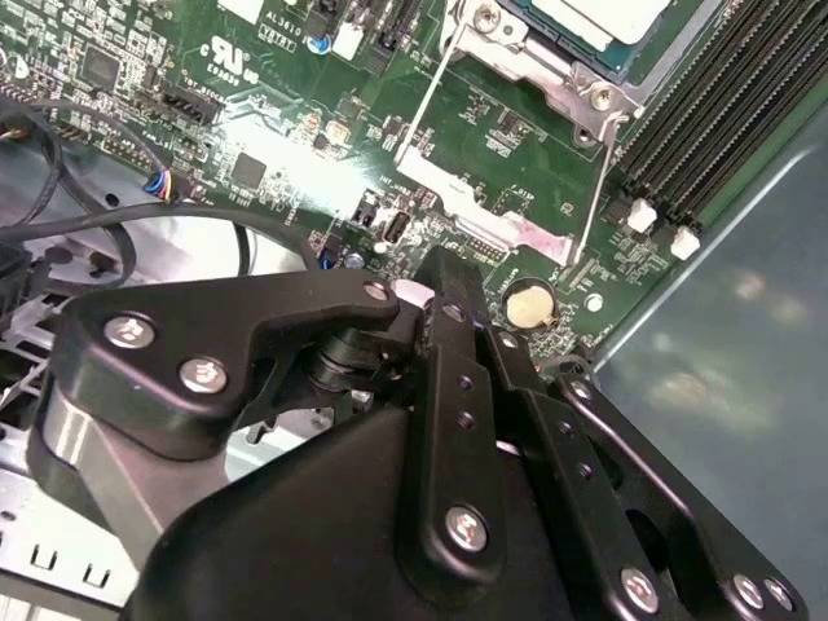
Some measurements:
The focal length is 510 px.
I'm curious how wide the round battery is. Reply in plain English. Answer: Just about 2.3 centimetres.
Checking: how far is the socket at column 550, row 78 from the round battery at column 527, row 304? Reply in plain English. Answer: Roughly 8.6 centimetres in a straight line.
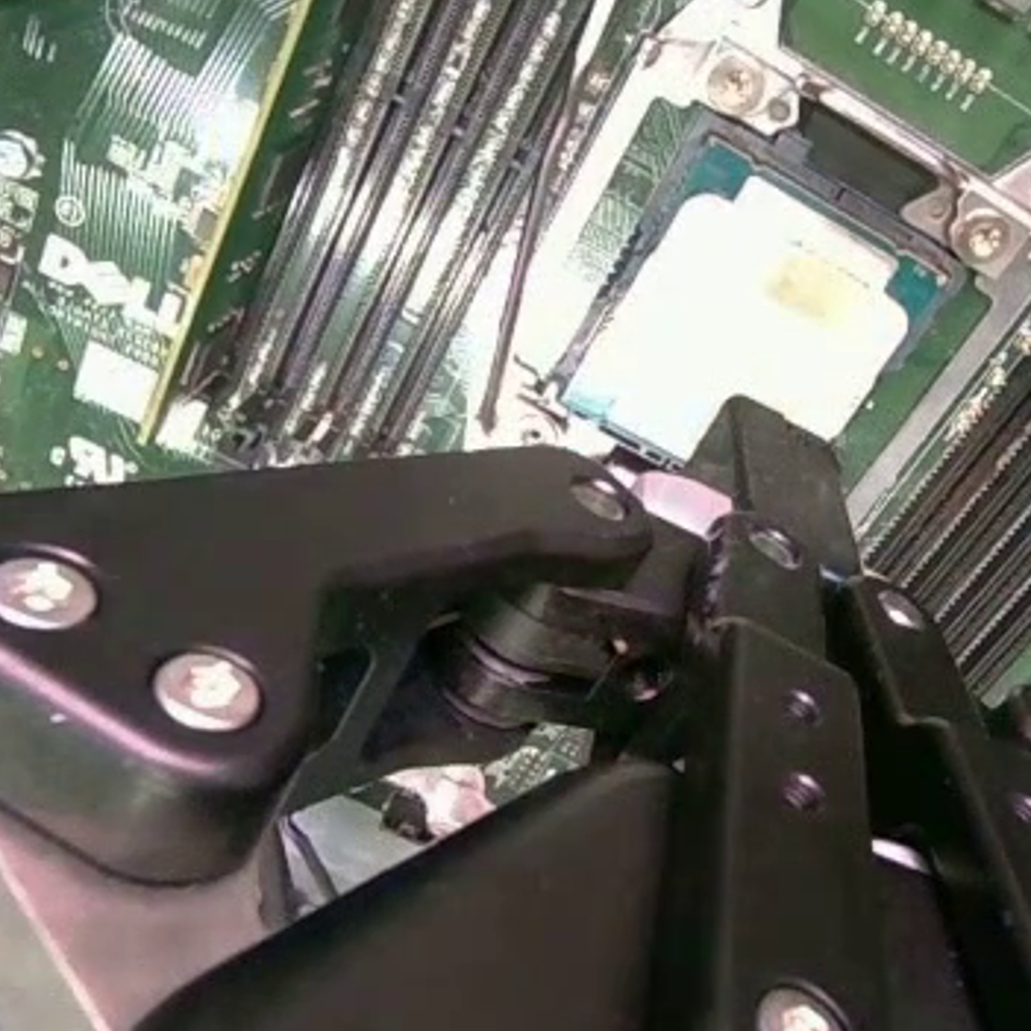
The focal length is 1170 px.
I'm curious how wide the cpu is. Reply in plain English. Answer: Just about 4.4 centimetres.
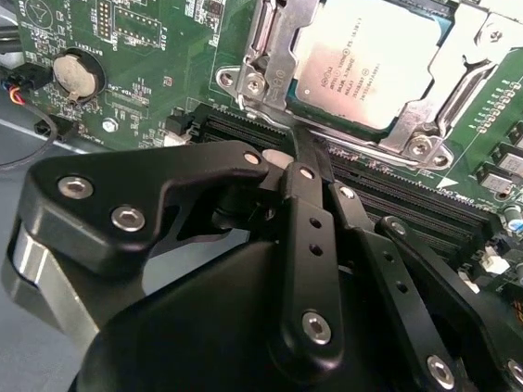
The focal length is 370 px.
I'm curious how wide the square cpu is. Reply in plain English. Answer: Just about 4.6 centimetres.
